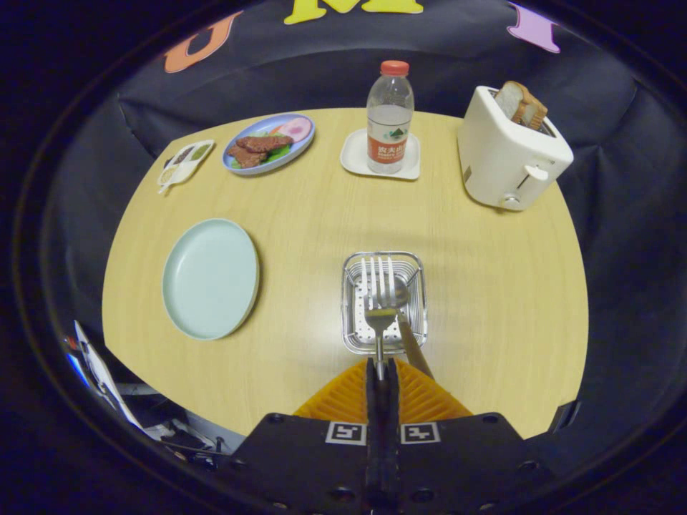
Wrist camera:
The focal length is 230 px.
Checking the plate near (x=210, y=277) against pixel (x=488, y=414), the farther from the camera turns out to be the plate near (x=210, y=277).
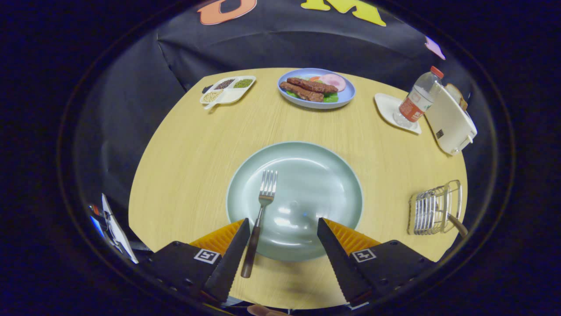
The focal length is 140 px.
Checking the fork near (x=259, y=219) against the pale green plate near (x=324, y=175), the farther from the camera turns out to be the pale green plate.
